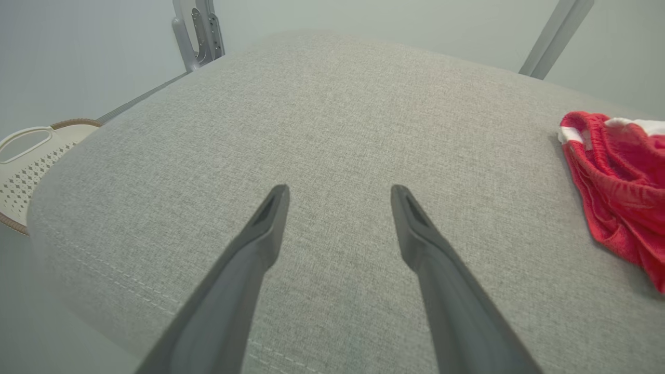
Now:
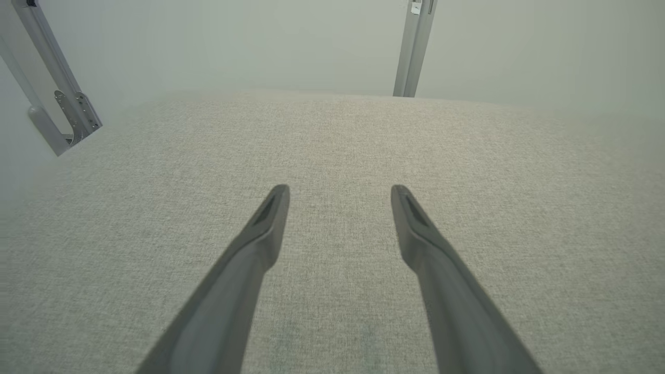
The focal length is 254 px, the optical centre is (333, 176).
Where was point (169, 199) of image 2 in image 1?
[326, 111]
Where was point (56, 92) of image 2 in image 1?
[193, 10]
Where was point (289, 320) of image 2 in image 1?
hidden
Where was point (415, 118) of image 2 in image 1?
[569, 95]
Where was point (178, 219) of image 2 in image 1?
[336, 130]
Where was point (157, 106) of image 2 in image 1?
[299, 33]
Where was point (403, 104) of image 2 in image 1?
[552, 79]
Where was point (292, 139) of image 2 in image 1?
[437, 86]
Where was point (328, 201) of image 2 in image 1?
[479, 150]
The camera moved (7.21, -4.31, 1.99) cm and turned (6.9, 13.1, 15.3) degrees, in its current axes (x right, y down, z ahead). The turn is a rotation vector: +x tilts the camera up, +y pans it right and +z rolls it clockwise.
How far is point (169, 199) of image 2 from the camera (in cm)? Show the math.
In image 1: (326, 111)
Lens distortion: small
With the camera's turn undone = (326, 111) rotated by (-6.9, -13.1, -15.3) degrees = (255, 153)
Parallax in x = 255 − 169 = 86 px
Pixels from centre = 255 − 333 = -78 px
Depth = (focal length × move right − pixels from centre × move ahead) / parallax = (254 × 7.21 − (-78) × 1.99) / 86 = (1831.34 − (-155.22)) / 86 = 1986.56 / 86 = 23.1 cm
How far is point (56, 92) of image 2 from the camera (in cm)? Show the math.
In image 1: (193, 10)
Lens distortion: too large to triangulate
Estimated depth ≈ 68.6 cm
